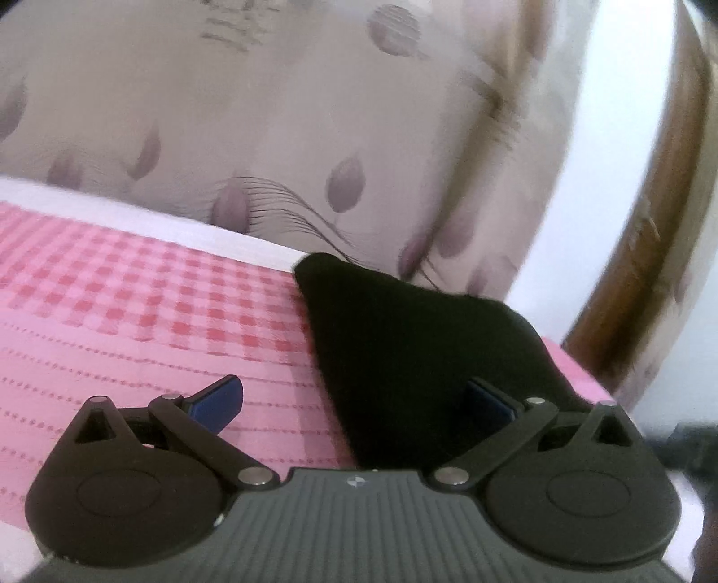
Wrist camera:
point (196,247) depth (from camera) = 322 mm
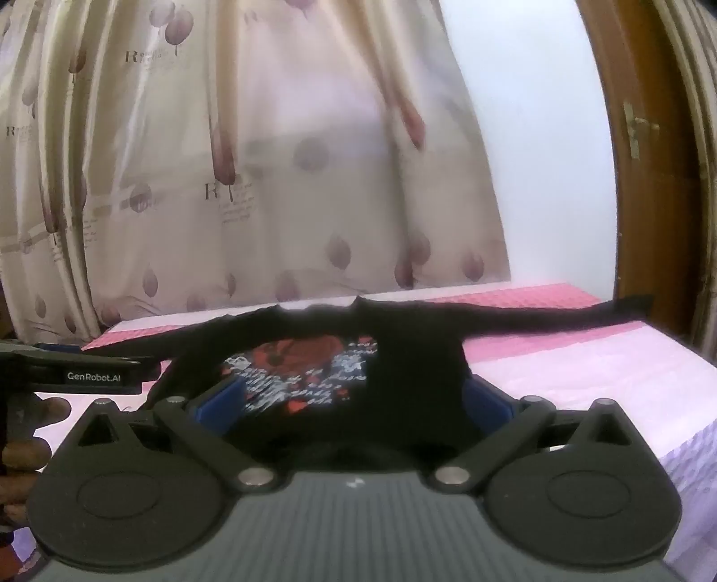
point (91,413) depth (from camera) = 67 mm
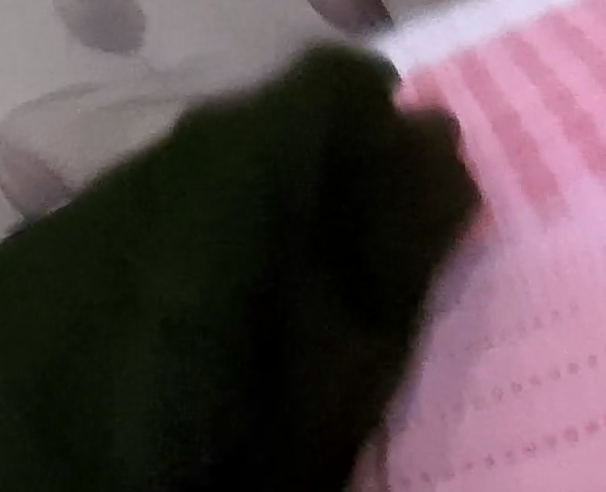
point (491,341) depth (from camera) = 192 mm
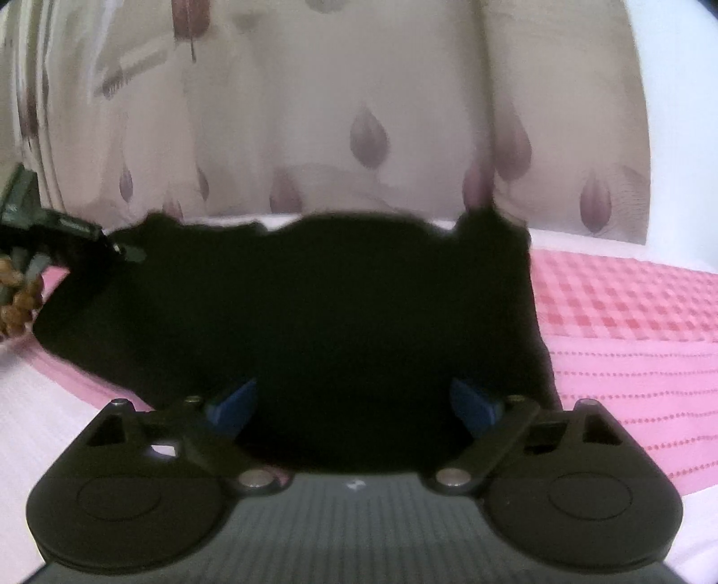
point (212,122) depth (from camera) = 408 mm
